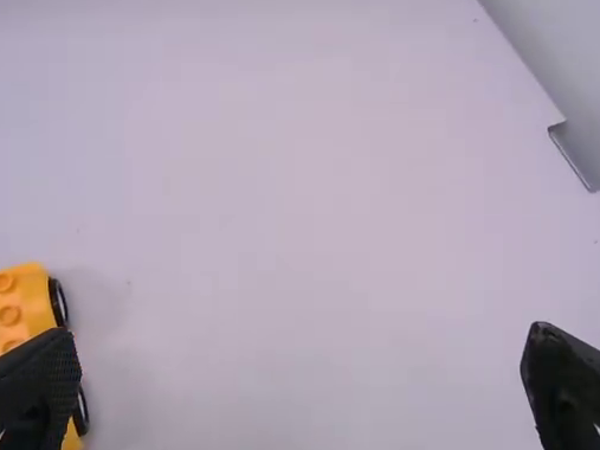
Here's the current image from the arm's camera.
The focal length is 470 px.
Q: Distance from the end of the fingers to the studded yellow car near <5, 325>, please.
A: 17 centimetres
